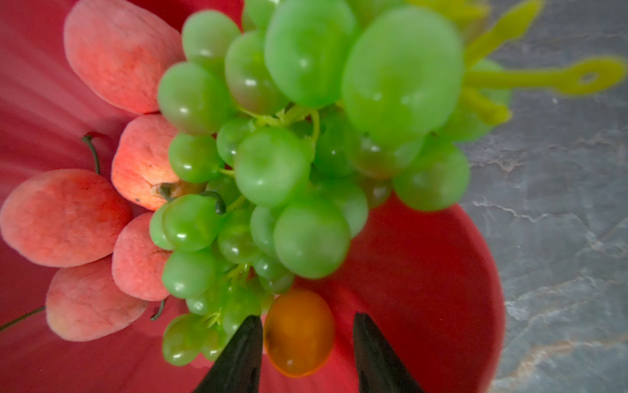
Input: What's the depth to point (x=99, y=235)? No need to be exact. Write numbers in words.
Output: ninety-seven millimetres
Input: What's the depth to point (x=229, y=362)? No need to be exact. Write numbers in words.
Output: sixty-eight millimetres
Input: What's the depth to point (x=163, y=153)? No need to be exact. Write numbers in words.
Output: ninety-one millimetres
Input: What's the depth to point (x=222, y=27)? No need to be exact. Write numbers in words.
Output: sixty-four millimetres
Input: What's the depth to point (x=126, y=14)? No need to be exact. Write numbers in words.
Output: eighty millimetres
